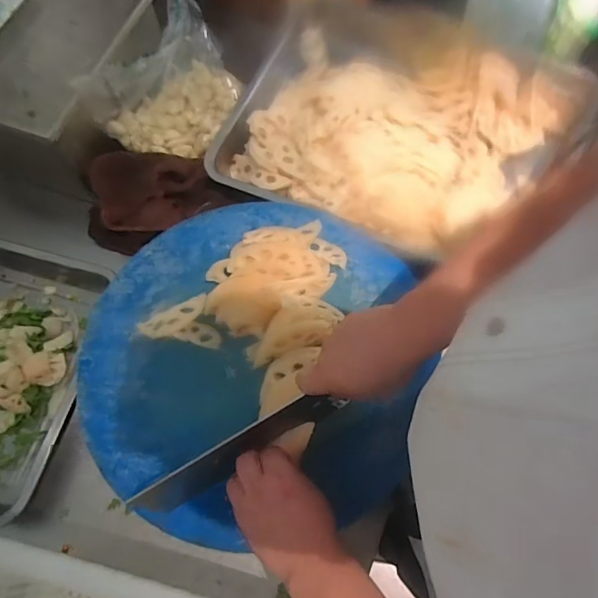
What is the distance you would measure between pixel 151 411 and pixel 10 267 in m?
0.34

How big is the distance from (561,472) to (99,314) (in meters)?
0.53

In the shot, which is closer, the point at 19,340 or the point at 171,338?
the point at 171,338

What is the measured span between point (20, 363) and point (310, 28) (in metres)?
0.70

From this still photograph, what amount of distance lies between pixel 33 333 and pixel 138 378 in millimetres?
195

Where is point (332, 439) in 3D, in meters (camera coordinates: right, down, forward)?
(0.038, 0.158, 0.504)

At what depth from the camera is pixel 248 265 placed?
21.97 inches

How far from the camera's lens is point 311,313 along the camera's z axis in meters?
0.53

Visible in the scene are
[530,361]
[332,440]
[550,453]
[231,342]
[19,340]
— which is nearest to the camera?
[550,453]

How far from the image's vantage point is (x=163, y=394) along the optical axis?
1.816 feet

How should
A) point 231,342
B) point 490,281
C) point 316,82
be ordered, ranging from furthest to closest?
point 316,82 > point 231,342 > point 490,281

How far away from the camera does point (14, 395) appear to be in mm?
612

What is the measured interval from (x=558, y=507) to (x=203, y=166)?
66.1 centimetres

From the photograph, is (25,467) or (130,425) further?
(25,467)

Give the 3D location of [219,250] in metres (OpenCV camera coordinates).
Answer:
(-0.099, -0.057, 0.621)

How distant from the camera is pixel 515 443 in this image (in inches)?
9.68

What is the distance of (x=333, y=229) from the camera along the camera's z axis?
62.6 cm

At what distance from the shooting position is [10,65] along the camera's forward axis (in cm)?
67.0

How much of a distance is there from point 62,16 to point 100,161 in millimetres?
197

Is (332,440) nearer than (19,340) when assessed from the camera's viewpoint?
Yes

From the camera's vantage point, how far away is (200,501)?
0.50 meters

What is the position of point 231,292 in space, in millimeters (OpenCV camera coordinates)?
(-75, -3, 555)

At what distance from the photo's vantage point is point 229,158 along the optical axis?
2.496 feet
